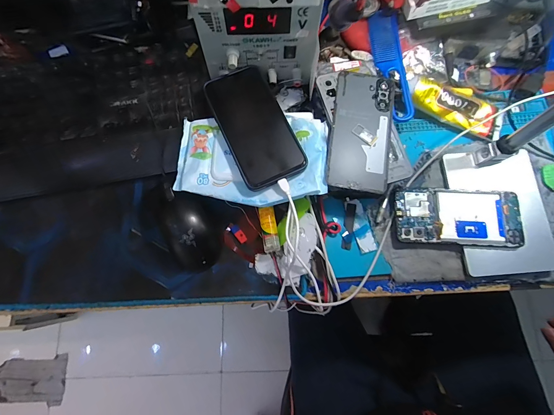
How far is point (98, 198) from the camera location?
1.253 ft

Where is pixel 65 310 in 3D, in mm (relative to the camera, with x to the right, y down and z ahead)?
(-263, 128, 354)

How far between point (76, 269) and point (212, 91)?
0.946 feet

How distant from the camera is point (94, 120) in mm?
376

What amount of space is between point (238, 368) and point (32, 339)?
30.57 inches

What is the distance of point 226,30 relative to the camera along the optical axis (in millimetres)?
325

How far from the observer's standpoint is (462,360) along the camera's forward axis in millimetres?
562

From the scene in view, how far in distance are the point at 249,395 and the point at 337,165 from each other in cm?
102.2

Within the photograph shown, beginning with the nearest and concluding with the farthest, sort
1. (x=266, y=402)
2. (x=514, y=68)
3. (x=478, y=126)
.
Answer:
(x=478, y=126), (x=514, y=68), (x=266, y=402)

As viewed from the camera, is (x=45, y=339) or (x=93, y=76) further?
(x=45, y=339)

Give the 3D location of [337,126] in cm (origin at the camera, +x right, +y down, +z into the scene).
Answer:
(7.6, -10.1, 35.4)

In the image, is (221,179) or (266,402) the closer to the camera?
(221,179)

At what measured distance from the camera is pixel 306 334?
0.586 m

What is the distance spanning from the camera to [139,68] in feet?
1.264

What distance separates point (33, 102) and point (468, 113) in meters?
0.589

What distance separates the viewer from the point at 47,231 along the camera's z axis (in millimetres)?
372

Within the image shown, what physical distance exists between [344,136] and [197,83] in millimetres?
211

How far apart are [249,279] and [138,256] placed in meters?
0.148

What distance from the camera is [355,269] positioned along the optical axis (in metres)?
0.366

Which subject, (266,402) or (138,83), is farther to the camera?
(266,402)

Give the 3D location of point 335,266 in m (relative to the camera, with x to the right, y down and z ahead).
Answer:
(0.075, 0.076, 0.364)

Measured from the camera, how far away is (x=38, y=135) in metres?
0.371

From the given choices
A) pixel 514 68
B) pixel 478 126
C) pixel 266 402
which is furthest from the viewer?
pixel 266 402
